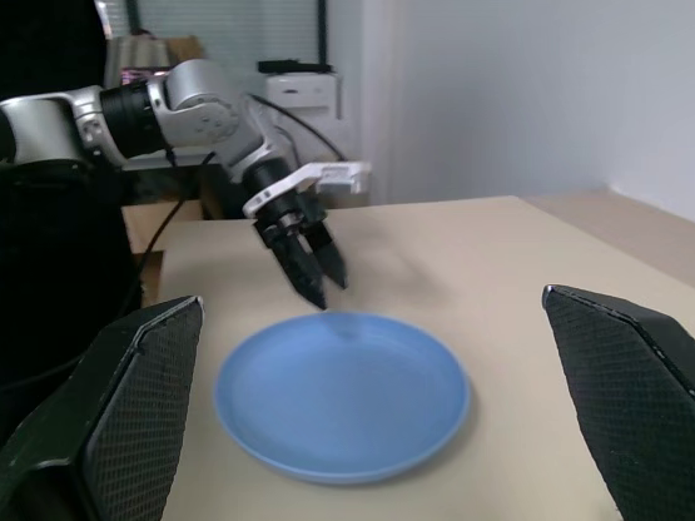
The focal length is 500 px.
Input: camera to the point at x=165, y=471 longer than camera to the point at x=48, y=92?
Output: No.
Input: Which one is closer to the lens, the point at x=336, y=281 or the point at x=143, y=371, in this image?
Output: The point at x=143, y=371.
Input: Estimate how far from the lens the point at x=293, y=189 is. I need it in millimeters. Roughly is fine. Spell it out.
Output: Four hundred twenty-two millimetres.
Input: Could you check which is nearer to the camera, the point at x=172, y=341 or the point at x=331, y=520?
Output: The point at x=172, y=341.
